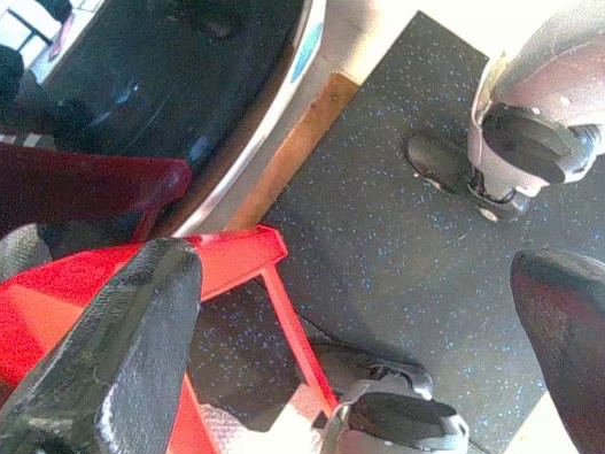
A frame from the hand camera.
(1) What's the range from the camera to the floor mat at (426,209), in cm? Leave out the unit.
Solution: 67.6
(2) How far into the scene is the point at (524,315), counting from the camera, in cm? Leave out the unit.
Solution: 9.7
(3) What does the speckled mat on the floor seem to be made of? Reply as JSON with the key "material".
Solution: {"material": "rubber"}
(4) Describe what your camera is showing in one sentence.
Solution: I'm looking down at a dark mat with blue specks, with a bright red frame-like object on the left, a dark glossy surface with a curved rim at the upper left, and what look like grey robotic legs with black feet standing on the mat.
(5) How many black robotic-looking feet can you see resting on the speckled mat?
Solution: Two feet
